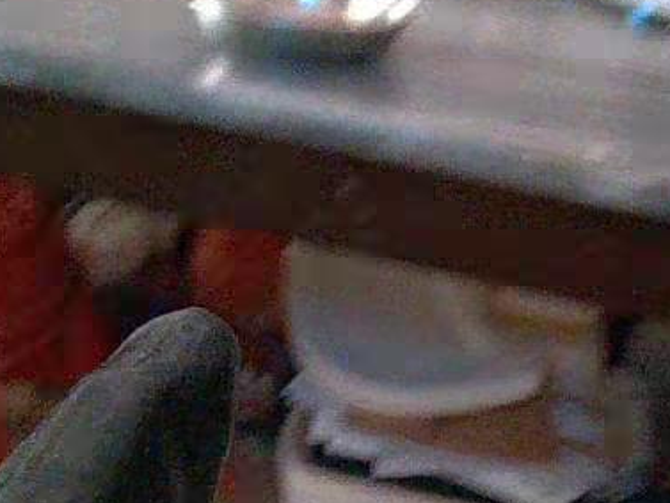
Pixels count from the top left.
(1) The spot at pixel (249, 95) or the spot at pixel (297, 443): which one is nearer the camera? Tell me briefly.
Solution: The spot at pixel (249, 95), by the look of it.
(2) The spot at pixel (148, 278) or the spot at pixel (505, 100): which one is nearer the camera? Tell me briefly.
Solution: The spot at pixel (505, 100), by the look of it.
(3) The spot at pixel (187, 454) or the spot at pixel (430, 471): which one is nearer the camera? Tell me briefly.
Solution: The spot at pixel (187, 454), by the look of it.
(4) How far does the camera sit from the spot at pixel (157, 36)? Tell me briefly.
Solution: Approximately 419 mm.
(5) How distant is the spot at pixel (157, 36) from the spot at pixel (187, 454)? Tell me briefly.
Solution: About 374 mm.
